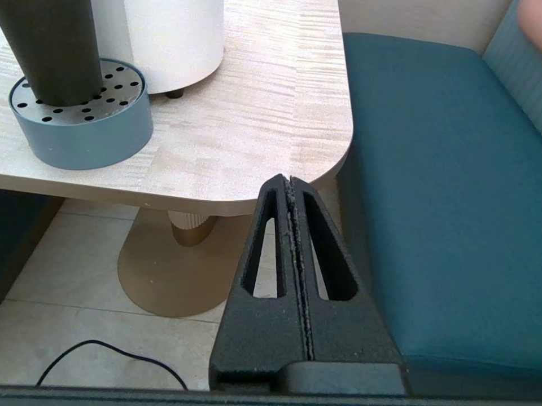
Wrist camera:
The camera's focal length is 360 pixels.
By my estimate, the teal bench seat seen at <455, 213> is 75.7 centimeters from the camera.
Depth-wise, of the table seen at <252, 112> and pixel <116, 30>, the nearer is pixel <116, 30>.
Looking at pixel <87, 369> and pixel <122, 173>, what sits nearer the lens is pixel <122, 173>.
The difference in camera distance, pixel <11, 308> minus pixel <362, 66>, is -20.1 centimeters.
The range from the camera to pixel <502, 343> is 57.7 centimeters.
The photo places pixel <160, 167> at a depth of 33.9 centimeters.
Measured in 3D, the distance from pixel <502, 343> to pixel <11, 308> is 116.6 centimeters.
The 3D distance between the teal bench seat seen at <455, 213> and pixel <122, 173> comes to 67.3 centimeters.
